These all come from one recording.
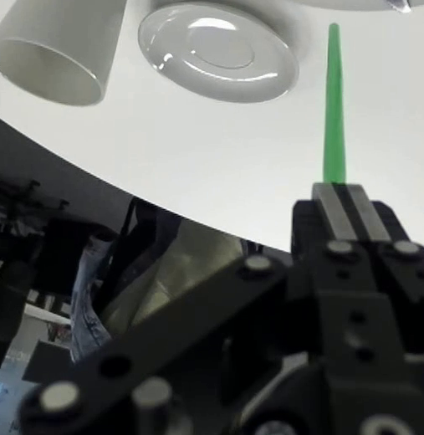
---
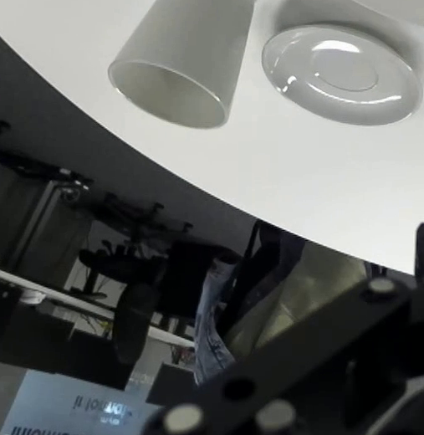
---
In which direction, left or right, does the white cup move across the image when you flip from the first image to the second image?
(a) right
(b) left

(a) right

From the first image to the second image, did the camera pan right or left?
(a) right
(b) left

(b) left

